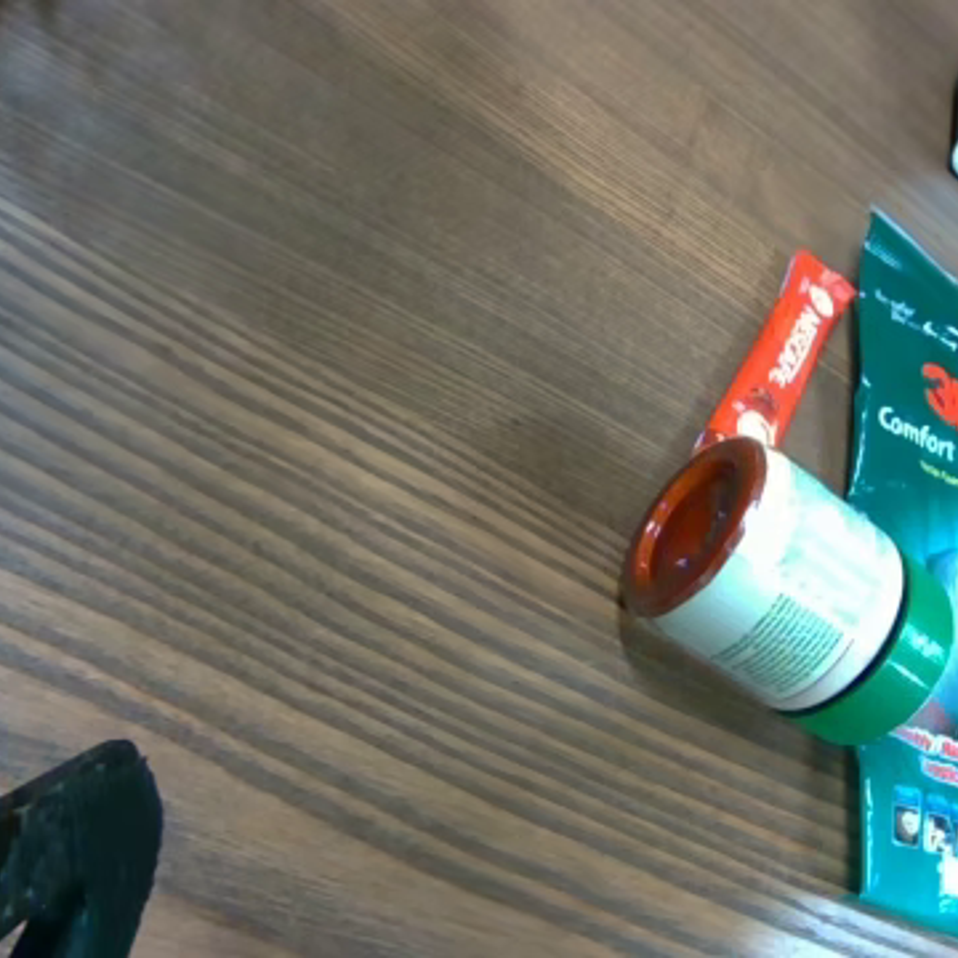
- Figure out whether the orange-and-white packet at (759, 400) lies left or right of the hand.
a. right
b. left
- a
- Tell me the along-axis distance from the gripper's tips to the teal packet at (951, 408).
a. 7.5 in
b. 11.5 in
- b
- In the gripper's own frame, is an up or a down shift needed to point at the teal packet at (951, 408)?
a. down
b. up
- a
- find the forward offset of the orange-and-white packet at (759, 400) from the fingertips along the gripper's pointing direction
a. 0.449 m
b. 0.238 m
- b
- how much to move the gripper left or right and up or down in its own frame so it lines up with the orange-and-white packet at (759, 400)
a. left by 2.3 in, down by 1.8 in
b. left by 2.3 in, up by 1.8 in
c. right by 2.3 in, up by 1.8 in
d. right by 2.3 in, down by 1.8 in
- d
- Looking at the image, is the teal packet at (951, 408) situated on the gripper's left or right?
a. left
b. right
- b
